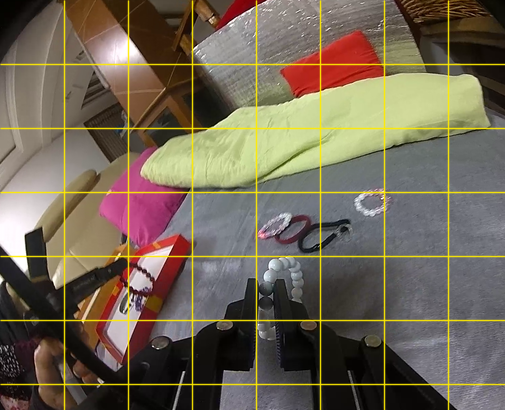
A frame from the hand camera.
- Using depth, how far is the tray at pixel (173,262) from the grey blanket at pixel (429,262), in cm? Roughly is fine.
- roughly 37cm
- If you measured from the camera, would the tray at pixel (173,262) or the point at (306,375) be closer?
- the point at (306,375)
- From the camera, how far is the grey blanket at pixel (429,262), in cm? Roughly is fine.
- roughly 13cm
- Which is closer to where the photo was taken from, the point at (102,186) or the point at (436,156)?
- the point at (436,156)
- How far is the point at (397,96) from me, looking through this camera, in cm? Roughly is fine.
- roughly 27cm
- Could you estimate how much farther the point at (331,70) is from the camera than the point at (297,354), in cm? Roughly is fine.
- roughly 58cm
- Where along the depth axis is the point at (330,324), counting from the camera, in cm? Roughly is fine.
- roughly 15cm
